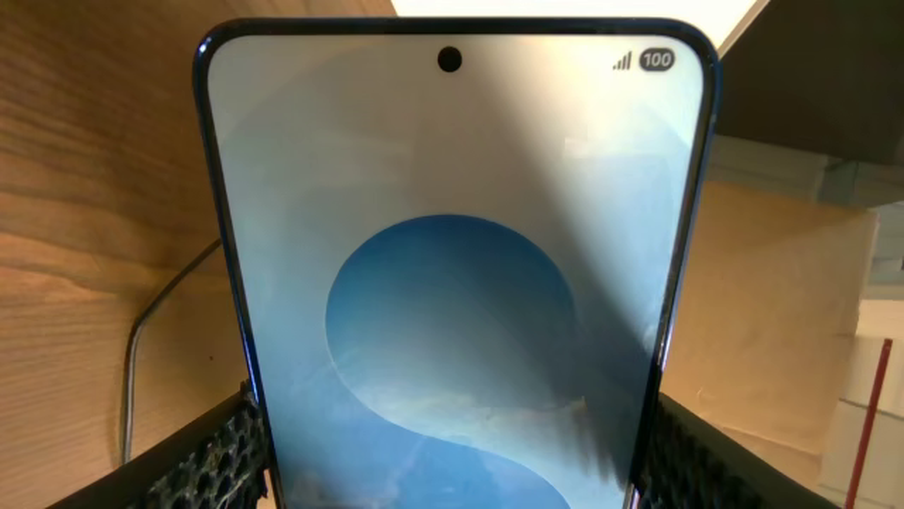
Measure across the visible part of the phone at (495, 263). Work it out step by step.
Physical size ≈ 7.6 cm
Endpoints: (228, 263), (681, 263)
Apparent size = 681 - 228 = 453 px
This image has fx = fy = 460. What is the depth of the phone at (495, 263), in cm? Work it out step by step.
Distance = focal length * physical size / apparent size = 460 * 7.6 / 453 = 7.7 cm
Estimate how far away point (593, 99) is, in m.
0.067
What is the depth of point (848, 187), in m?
0.770
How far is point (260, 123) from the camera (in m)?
0.070
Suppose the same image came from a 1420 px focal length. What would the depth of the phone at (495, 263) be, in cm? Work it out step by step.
Distance = focal length * physical size / apparent size = 1420 * 7.6 / 453 = 23.8 cm
